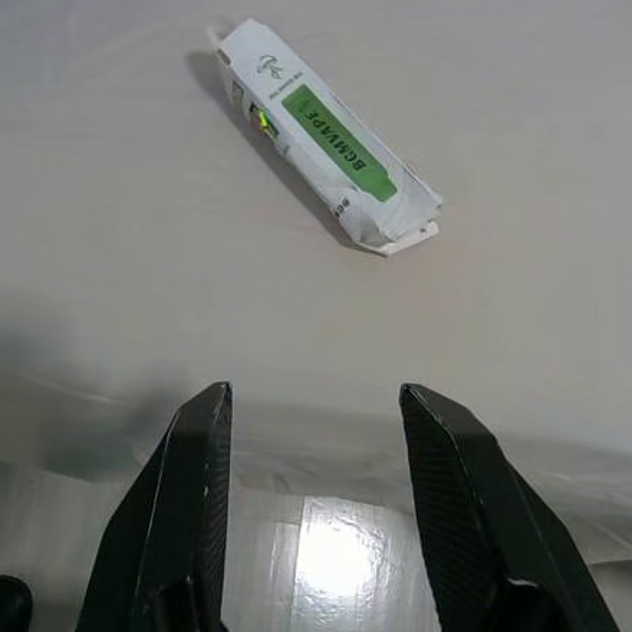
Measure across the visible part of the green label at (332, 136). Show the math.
Actual span ~ 7.4 cm
Opposite edges: (291, 94), (389, 196)
Apparent span = sqrt((389 - 291)**2 + (196 - 94)**2) = 141 px
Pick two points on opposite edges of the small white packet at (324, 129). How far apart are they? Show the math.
Actual span ~ 3.9 cm
Opposite edges: (292, 163), (346, 108)
Apparent span = sqrt((346 - 292)**2 + (163 - 108)**2) = 77 px
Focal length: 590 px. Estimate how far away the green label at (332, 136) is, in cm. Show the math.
Depth = focal length * actual span / apparent span = 590 * 7.4 / 141 = 31.0 cm
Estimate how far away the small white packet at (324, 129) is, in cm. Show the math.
Depth = focal length * actual span / apparent span = 590 * 3.9 / 77 = 29.9 cm
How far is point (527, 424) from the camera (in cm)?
28.6
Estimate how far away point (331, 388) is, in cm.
29.0
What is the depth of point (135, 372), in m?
0.300
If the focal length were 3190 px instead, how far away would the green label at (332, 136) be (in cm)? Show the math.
Depth = focal length * actual span / apparent span = 3190 * 7.4 / 141 = 167.4 cm
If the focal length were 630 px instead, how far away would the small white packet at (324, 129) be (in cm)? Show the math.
Depth = focal length * actual span / apparent span = 630 * 3.9 / 77 = 31.9 cm
